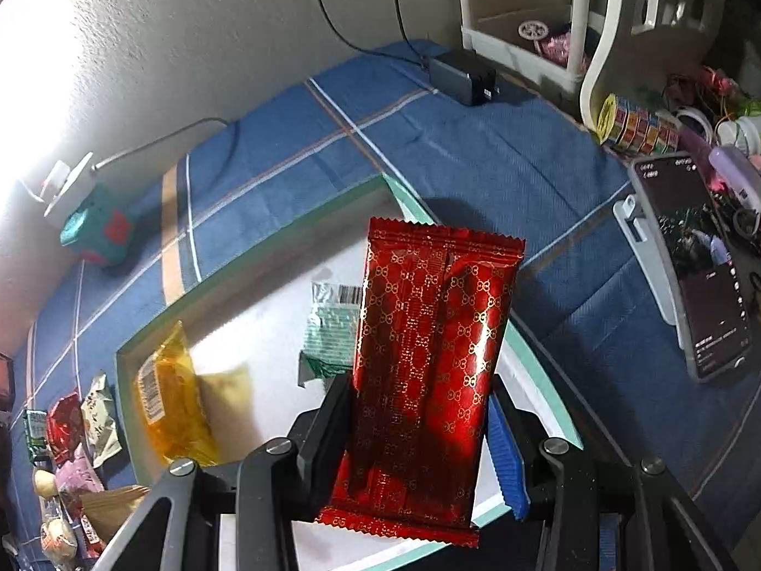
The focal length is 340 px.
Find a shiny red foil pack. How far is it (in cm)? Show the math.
Location: (432, 362)
Edges: (350, 371), (489, 393)
Apparent size = sqrt((489 - 350)^2 + (393 - 371)^2) = 141 px
Actual size: about 4.6 cm
Depth = focal length * actual size / apparent size = 340 * 4.6 / 141 = 11.1 cm
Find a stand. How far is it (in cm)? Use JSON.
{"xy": [650, 271], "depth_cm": 20.9}
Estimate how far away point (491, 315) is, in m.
0.107
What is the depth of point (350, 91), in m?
0.354
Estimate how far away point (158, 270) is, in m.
0.279
